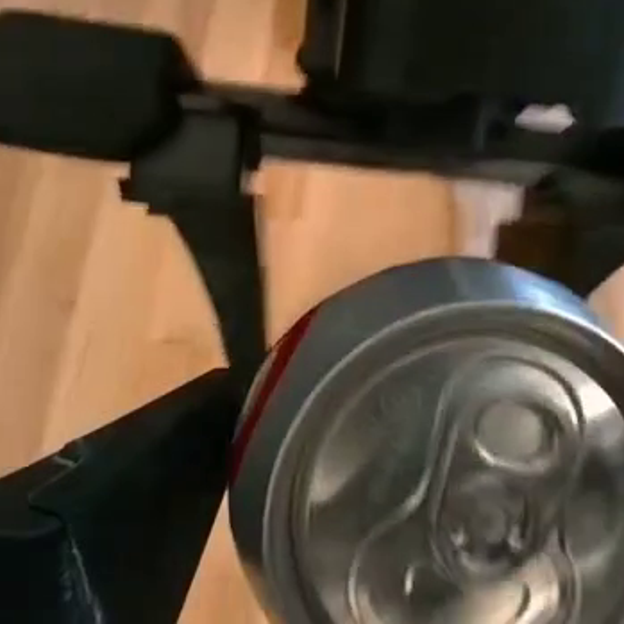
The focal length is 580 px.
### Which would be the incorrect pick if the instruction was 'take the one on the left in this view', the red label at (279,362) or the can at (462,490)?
The can.

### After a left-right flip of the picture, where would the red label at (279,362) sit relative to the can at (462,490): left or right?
Right.

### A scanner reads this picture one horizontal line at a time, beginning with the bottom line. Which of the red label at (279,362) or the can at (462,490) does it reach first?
The can.

